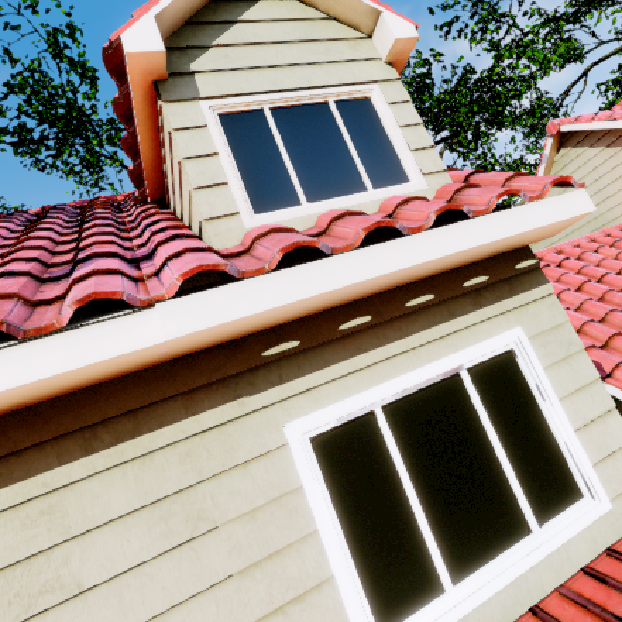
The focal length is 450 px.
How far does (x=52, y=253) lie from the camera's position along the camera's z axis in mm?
3682

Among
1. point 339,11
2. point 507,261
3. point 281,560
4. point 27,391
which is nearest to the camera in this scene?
point 27,391

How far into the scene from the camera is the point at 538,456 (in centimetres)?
323

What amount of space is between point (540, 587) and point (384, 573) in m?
1.05

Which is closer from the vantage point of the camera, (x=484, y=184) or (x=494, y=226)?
(x=494, y=226)

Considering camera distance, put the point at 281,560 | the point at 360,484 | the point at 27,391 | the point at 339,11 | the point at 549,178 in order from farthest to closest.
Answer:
the point at 339,11
the point at 549,178
the point at 360,484
the point at 281,560
the point at 27,391

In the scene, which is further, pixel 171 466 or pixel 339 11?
pixel 339 11

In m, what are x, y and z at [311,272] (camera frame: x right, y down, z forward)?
(0.01, -0.23, 2.63)

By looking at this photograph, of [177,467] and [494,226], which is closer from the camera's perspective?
[177,467]

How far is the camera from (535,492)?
3.15 metres

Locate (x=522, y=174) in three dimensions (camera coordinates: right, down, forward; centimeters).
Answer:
(182, -118, 367)

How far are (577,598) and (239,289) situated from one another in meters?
2.75

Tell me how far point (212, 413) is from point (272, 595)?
3.31ft

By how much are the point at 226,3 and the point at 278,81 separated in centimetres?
88

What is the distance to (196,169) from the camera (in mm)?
3192

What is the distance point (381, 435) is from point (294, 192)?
72.9 inches

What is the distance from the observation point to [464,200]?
331 centimetres

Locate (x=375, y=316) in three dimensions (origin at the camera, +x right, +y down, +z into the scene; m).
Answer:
(0.47, 0.03, 3.19)

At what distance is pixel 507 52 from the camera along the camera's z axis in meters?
16.3

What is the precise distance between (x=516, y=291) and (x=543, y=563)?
1.89 m

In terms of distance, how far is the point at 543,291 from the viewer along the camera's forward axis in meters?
3.61

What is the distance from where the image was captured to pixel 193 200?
124 inches

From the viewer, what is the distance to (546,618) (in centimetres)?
273
